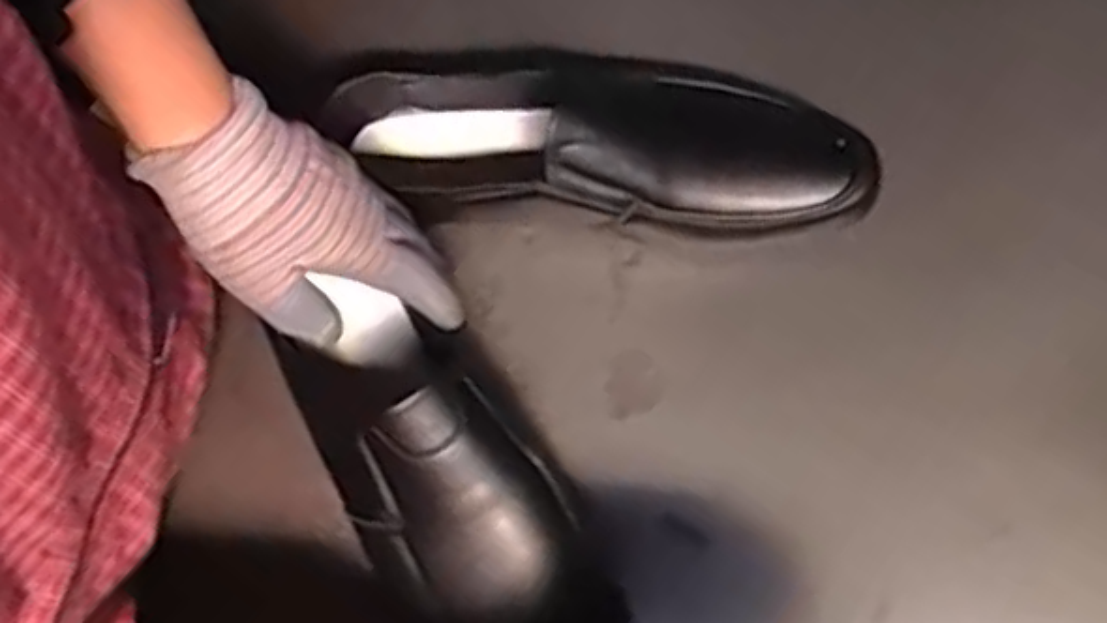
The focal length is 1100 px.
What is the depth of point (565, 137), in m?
0.545
